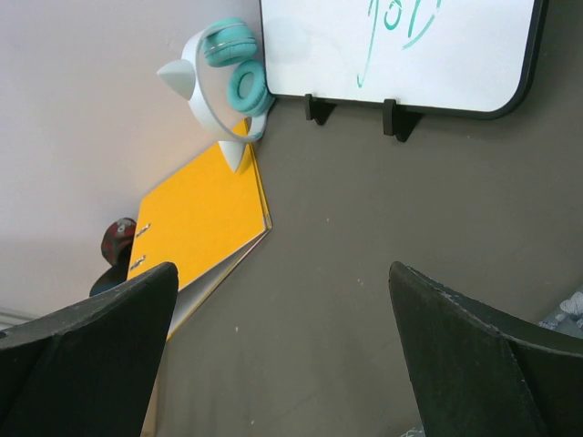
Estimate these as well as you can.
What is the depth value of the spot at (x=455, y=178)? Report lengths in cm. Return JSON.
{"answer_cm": 26.7}
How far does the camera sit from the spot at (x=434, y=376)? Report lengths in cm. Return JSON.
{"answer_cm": 10.6}
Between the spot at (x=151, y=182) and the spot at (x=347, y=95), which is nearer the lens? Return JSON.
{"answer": "spot at (x=347, y=95)"}
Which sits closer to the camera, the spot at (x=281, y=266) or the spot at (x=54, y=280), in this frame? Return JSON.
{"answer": "spot at (x=281, y=266)"}
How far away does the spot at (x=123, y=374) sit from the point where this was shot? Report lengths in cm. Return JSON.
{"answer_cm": 10.0}
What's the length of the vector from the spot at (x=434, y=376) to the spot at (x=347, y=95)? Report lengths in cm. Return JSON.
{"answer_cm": 32.2}
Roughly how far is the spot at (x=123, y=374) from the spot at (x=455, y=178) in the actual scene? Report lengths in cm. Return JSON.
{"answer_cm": 25.1}
